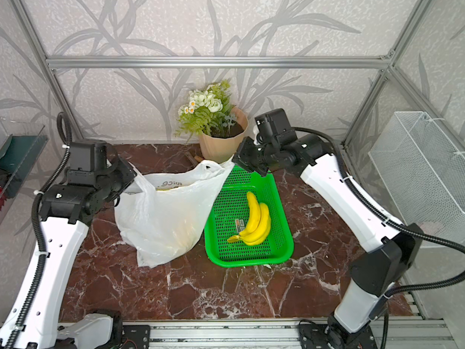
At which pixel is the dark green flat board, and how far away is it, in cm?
(18, 152), 77.8 cm
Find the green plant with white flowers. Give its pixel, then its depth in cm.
(209, 110), 92.6 cm
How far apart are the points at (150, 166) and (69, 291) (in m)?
0.519
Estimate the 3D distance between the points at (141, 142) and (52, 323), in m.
0.915
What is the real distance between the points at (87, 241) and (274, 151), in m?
0.703
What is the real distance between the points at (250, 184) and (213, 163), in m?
0.346
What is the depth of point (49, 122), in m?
1.018
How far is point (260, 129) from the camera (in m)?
0.619
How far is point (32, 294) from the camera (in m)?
0.393
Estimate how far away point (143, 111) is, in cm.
114.6
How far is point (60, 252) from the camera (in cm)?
42.3
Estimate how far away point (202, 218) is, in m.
0.839
